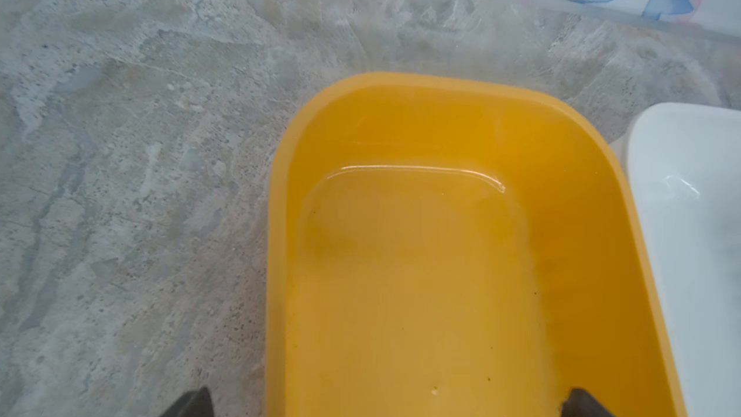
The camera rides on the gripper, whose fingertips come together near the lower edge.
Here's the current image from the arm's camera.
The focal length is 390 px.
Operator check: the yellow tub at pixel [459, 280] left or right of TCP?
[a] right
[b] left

[a] right

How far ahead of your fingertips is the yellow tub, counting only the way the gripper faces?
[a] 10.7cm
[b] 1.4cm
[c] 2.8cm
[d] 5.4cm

[a] 10.7cm

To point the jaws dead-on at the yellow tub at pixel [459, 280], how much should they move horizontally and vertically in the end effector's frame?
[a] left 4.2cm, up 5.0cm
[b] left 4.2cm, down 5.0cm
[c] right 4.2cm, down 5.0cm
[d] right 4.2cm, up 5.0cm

[c] right 4.2cm, down 5.0cm

